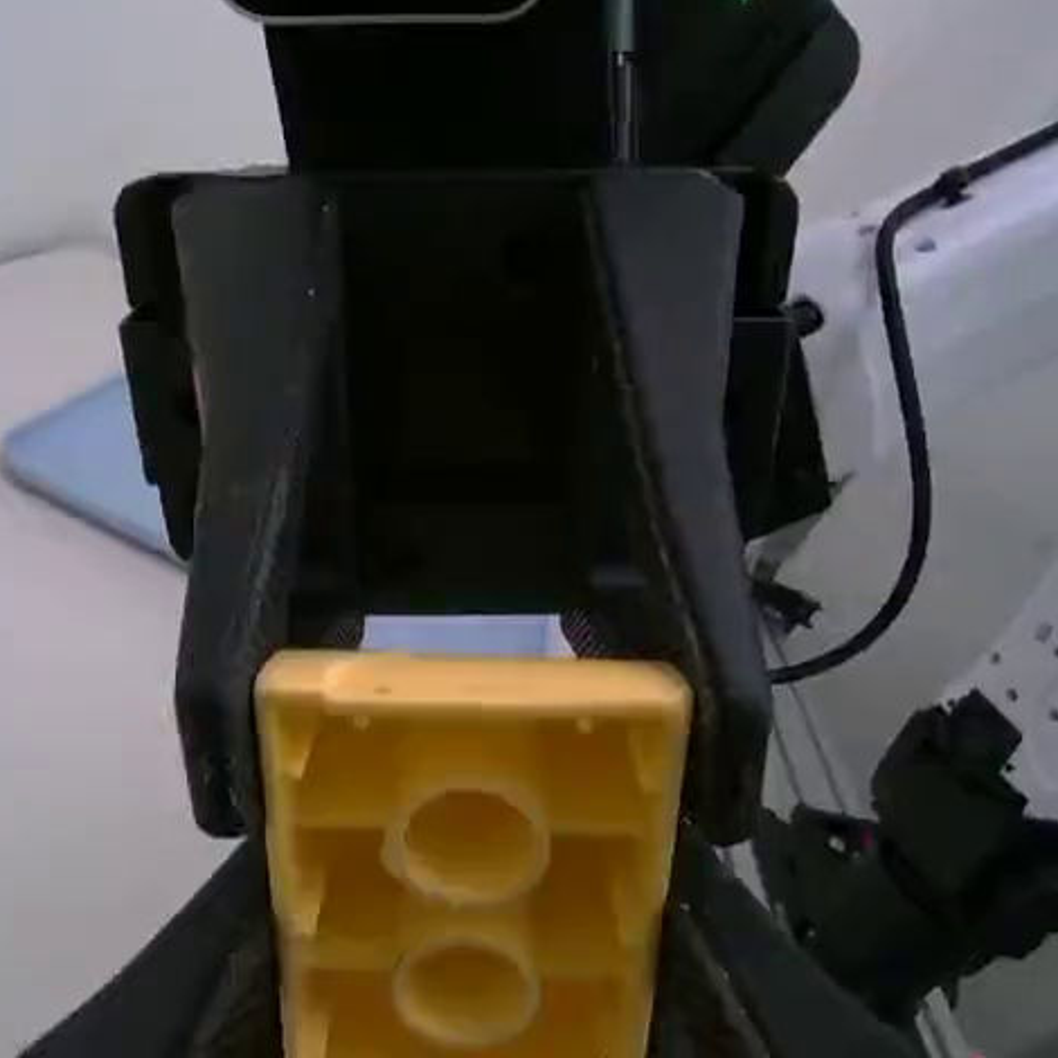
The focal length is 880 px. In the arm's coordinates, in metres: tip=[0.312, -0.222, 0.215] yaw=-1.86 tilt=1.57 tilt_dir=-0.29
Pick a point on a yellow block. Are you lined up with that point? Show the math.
Yellow block: pixel (473, 768)
Where the gripper would land if it went straight down: (469, 845)
Offset right in the image ≈ -0.012 m
Offset up in the image ≈ -0.019 m (measured in the arm's xy plane; from this camera angle, the point appears above the landing spot)
Image right, in the arm's axes = (cos(yaw), sin(yaw)) = (cos(-1.86), sin(-1.86)) = (-0.285, -0.958)
Image up, in the arm's axes = (-sin(yaw), cos(yaw)) = (0.958, -0.285)
Move = offset right × image right + offset up × image up = -0.012 × (-0.285, -0.958) + (-0.019) × (0.958, -0.285) = (-0.015, 0.017) m
New position = tip + move = (0.312, -0.222) + (-0.015, 0.017) = (0.297, -0.205) m
Distance to move = √((-0.015)² + 0.017²) = 0.023 m
Lined up (within 0.02 m)? 0.023 ≥ 0.02, so no
